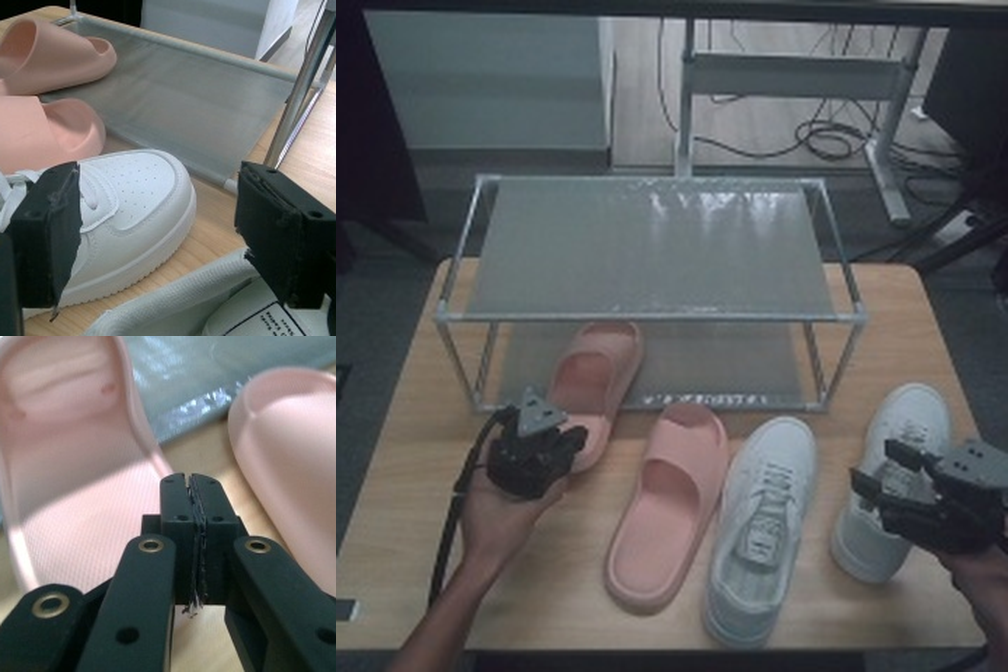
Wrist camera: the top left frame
Could you estimate how far the point at column 15, row 32 is from the camera? No need to be exact.
=> Estimated at 0.38 meters.
What is the depth separation between the rack post at column 304, row 86 and the point at column 231, row 160, the farther of the two? No need to be exact.
=> Close to 0.12 meters.
Determine the distance from the rack post at column 304, row 86 to the point at column 231, row 160. No need to be exact.
=> Just about 0.13 meters.
Which is further into the scene, the point at column 188, row 325 or the point at column 61, row 138?
=> I'd go with the point at column 61, row 138.
Which sits closer to the camera, the point at column 147, row 306 or the point at column 297, row 304, in this frame?
=> It's the point at column 297, row 304.
Please report the distance between the lens and the point at column 185, row 15. No need to be exact.
=> Its depth is about 1.79 meters.
